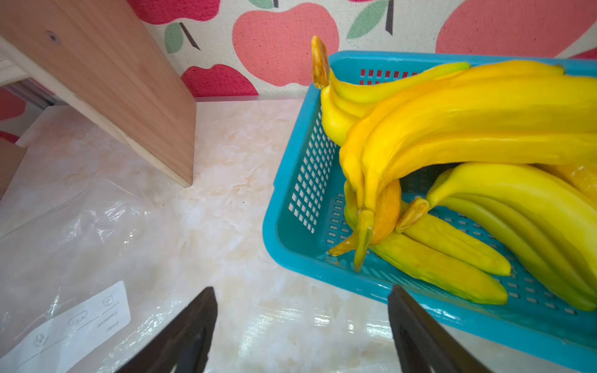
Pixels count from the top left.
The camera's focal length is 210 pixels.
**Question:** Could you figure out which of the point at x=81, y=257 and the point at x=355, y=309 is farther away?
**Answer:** The point at x=81, y=257 is further away.

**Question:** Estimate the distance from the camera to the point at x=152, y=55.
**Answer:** It's about 32.6cm away.

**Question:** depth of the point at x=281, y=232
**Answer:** The point at x=281, y=232 sits about 18.9cm away.

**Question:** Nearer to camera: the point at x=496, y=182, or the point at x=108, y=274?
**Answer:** Pretty sure it's the point at x=496, y=182.

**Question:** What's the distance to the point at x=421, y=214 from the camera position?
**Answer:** 20.6cm, roughly.

